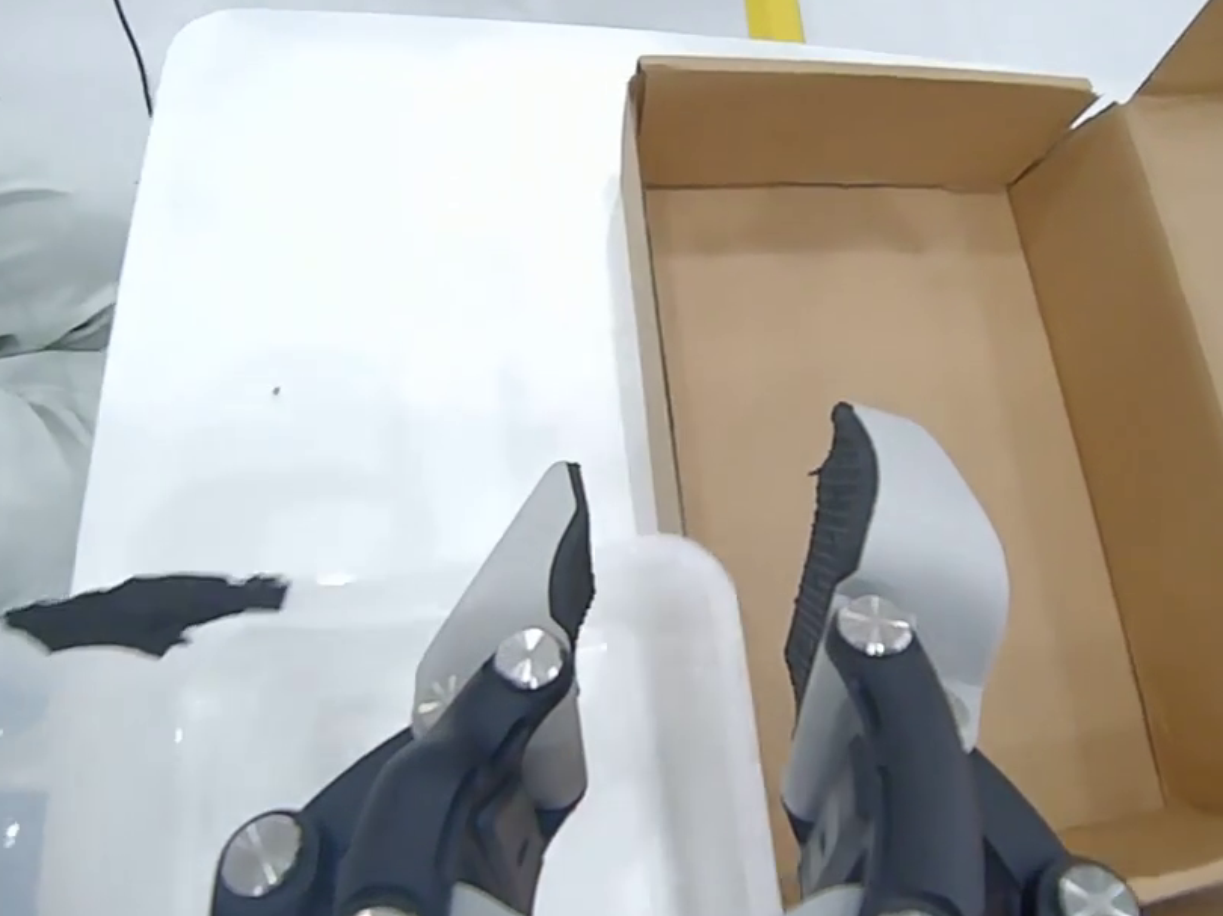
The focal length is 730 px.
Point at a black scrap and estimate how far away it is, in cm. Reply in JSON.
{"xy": [138, 607], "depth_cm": 17.1}
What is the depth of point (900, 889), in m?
0.061
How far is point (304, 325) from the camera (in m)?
0.296
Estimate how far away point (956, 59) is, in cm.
115.9
